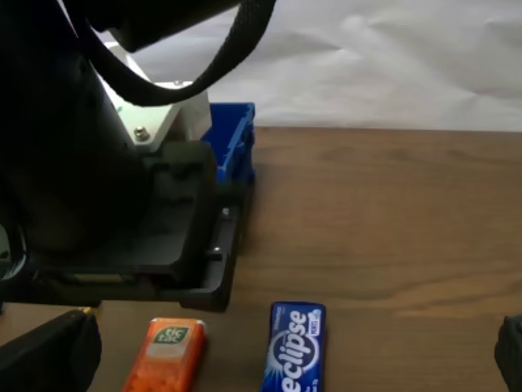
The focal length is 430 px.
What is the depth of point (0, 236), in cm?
16.7
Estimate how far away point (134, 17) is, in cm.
12.6
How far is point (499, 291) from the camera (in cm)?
34.3
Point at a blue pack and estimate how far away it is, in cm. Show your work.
Position in the image: (292, 387)
Edge pixels: (267, 358), (323, 359)
Size in pixels = sqrt((323 - 267)^2 + (359 - 358)^2) = 56 px
Actual size ≈ 3.3 cm
Depth = focal length * actual size / size in pixels = 430 * 3.3 / 56 = 25.3 cm
